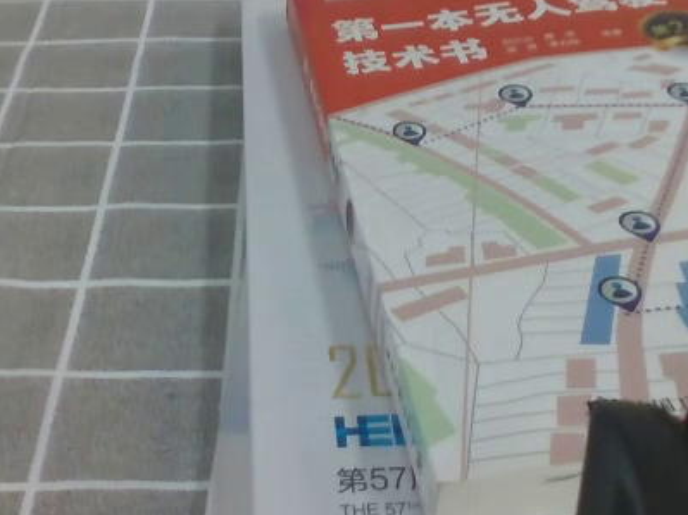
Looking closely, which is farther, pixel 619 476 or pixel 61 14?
pixel 61 14

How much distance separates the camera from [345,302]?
0.941 feet

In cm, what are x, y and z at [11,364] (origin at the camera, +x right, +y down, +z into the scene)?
(-9.5, 3.1, 29.5)

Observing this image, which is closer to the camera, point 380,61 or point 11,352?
point 11,352

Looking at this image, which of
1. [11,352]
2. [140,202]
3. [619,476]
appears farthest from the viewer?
[140,202]

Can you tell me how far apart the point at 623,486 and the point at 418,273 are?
0.17m

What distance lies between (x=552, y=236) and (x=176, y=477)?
11.7 centimetres

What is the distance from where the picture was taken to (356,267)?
29.5 centimetres

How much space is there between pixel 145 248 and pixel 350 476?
0.398 ft

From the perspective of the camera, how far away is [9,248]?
1.092 ft

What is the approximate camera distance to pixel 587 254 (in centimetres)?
27.9

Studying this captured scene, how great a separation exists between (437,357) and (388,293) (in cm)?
2.4

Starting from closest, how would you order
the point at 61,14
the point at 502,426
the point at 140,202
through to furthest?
the point at 502,426
the point at 140,202
the point at 61,14

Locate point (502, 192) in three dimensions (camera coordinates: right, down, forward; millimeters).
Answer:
(44, -18, 299)

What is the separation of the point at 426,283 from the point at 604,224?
5.3 cm

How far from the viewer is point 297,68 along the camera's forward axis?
0.38 metres

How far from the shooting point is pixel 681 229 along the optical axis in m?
0.28

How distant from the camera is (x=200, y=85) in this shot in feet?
1.33

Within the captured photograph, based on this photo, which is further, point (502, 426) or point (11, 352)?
point (11, 352)

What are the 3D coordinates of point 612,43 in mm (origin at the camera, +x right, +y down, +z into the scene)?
(88, -71, 356)

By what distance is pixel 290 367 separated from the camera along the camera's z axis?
0.27 m

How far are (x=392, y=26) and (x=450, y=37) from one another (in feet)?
0.07

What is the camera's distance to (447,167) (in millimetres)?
307
